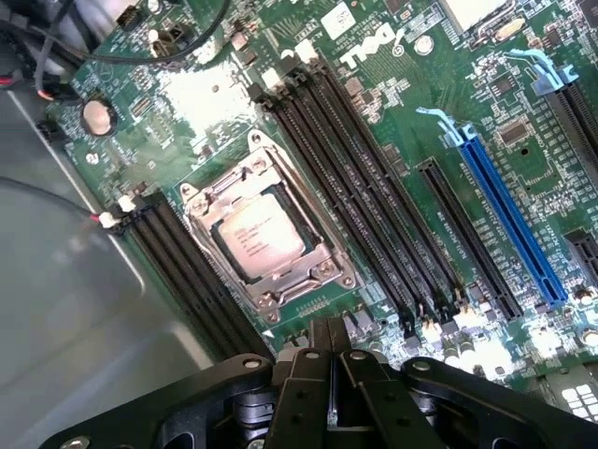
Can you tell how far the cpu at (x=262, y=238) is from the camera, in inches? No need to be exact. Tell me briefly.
About 8 in from the camera.
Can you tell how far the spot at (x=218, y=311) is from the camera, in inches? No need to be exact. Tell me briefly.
About 9 in from the camera.
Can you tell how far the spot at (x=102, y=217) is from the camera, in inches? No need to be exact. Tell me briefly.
About 9 in from the camera.
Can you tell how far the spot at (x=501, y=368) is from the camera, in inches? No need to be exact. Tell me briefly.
About 8 in from the camera.
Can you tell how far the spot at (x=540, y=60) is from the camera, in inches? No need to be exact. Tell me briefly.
About 6 in from the camera.
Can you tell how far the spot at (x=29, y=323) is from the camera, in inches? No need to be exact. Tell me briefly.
About 7 in from the camera.
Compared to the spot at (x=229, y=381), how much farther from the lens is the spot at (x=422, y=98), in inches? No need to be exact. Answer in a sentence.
The spot at (x=422, y=98) is 3 in farther back.
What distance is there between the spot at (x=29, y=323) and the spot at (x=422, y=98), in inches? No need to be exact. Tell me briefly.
Roughly 9 in in a straight line.
